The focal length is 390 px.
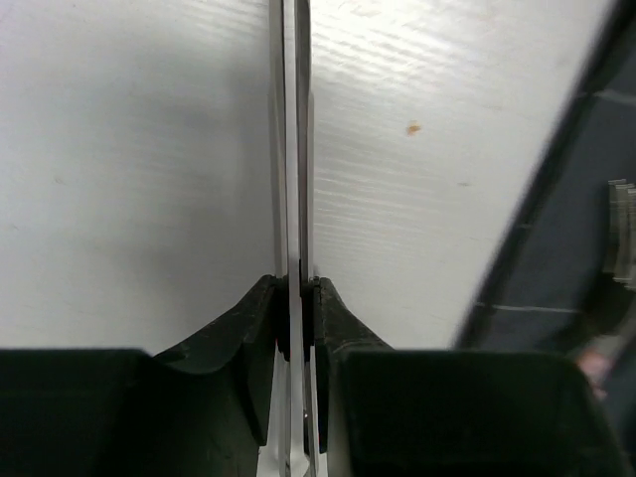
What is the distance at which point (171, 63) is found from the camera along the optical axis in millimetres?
120

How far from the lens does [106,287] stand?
149 millimetres

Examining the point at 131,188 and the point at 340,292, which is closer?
the point at 131,188

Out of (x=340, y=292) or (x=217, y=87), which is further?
(x=340, y=292)

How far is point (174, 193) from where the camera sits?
5.39 inches

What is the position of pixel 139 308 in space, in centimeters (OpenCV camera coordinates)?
(-6.8, 2.6, 15.5)

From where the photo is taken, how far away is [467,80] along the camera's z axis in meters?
0.131

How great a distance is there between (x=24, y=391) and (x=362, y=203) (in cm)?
12.4

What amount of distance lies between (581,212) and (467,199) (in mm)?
47

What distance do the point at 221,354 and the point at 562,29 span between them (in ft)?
0.478

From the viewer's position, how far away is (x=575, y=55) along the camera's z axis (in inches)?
5.14

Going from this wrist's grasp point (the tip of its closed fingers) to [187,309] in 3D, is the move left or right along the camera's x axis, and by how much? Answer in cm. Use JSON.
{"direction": "left", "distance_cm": 4.4}

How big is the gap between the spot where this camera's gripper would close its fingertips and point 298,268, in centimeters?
0.8

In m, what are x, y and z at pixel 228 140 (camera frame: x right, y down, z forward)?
(-0.028, -0.034, 0.132)

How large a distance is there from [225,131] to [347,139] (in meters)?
0.042

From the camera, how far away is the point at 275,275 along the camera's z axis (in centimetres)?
15.5

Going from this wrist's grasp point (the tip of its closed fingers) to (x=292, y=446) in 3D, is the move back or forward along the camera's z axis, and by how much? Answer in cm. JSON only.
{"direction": "forward", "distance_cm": 3.9}

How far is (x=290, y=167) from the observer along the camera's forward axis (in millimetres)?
138

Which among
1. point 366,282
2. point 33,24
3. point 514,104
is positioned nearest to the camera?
point 33,24

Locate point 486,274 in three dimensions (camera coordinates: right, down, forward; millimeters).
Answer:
(74, 14, 164)

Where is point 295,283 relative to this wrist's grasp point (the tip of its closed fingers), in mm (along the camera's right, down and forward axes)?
(-1, 0, 5)

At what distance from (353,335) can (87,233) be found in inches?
4.19

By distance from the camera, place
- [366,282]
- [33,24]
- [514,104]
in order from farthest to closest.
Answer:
1. [366,282]
2. [514,104]
3. [33,24]

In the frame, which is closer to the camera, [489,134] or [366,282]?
[489,134]

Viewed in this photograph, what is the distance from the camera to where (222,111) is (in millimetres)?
127

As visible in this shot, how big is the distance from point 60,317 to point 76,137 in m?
0.073

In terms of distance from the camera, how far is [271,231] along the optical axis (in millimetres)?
147
